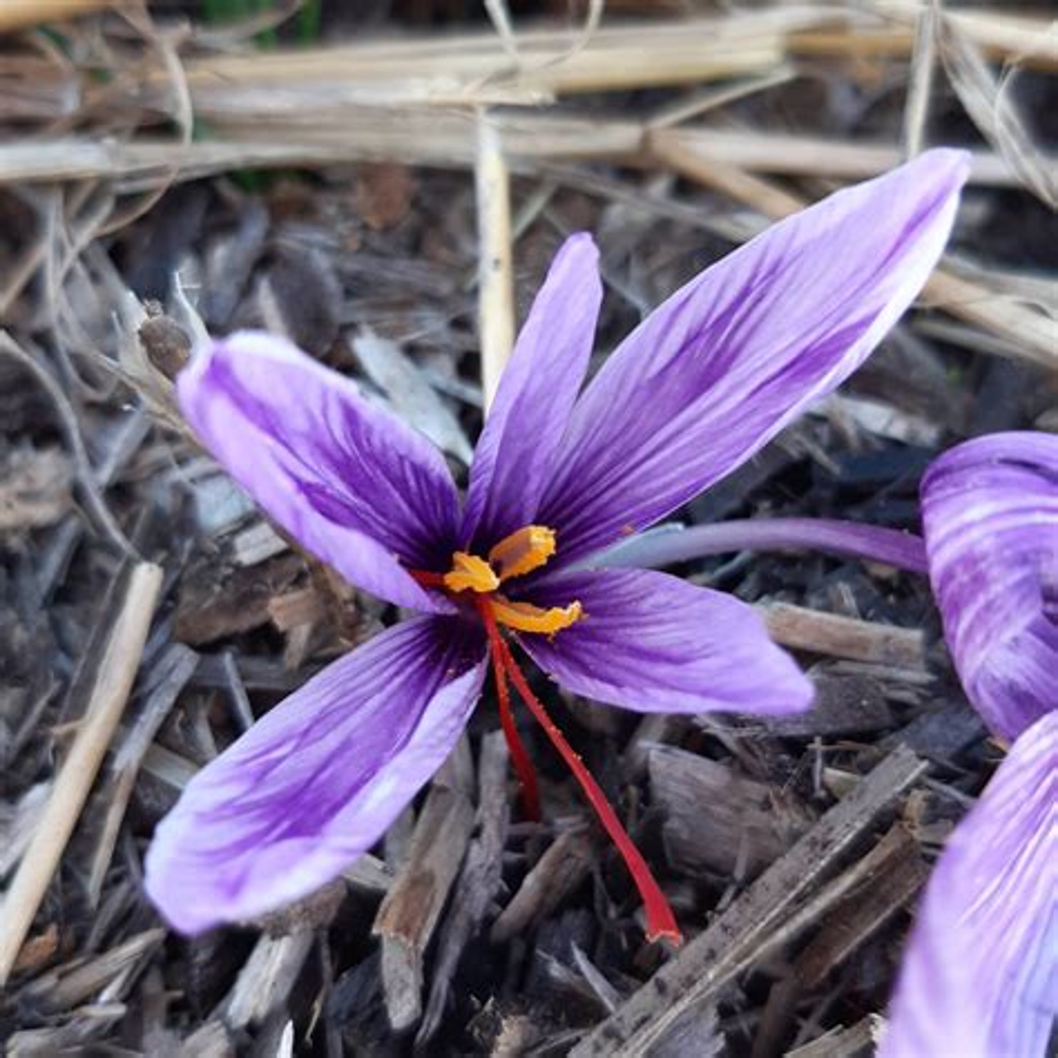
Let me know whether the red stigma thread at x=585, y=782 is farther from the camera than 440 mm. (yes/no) No.
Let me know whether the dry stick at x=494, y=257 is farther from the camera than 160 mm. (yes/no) Yes.
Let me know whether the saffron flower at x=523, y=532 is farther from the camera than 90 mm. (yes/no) Yes.
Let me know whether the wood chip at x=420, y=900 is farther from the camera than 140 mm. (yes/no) Yes.
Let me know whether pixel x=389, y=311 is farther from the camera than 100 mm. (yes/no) Yes.
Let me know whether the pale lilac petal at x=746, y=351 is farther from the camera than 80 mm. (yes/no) Yes.
